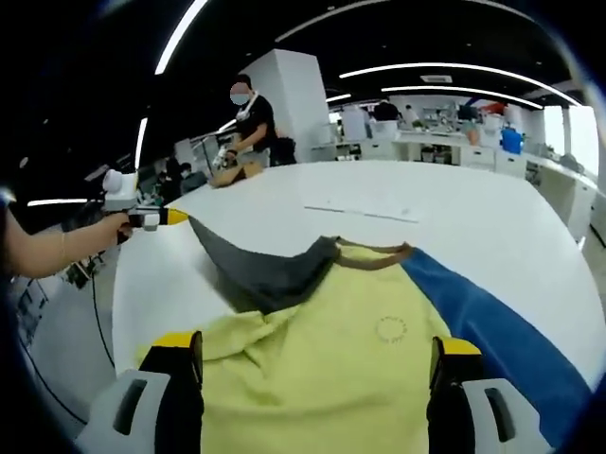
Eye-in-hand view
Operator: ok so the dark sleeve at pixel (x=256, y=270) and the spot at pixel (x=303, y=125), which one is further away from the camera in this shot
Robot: The spot at pixel (x=303, y=125)
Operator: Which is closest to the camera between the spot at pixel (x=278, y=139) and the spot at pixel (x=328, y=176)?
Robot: The spot at pixel (x=328, y=176)
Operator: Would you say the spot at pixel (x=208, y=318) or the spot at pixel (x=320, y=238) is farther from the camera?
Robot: The spot at pixel (x=320, y=238)
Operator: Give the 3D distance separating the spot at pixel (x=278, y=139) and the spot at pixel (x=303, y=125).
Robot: 1489 mm
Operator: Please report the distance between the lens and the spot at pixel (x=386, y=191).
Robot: 499 mm
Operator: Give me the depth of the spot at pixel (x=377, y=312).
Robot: 197 mm
